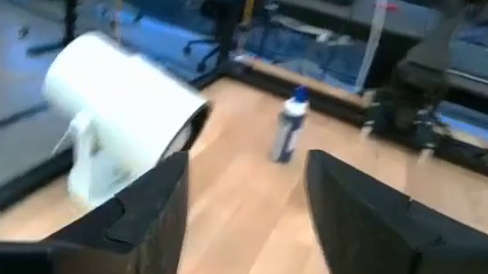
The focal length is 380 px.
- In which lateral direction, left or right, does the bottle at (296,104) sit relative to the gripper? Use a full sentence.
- Aligning the TCP with the bottle at (296,104) requires a shift to the right.
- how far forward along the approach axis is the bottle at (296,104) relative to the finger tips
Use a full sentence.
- Along the tool axis, the bottle at (296,104) sits beyond the tool tip by 407 mm.
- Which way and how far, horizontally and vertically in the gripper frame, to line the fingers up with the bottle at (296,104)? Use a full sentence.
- To center the bottle at (296,104) on the tool axis, the gripper moves 110 mm to the right and 130 mm down.
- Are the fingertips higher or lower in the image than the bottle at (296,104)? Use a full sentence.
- In the image, the fingertips appear lower than the bottle at (296,104).
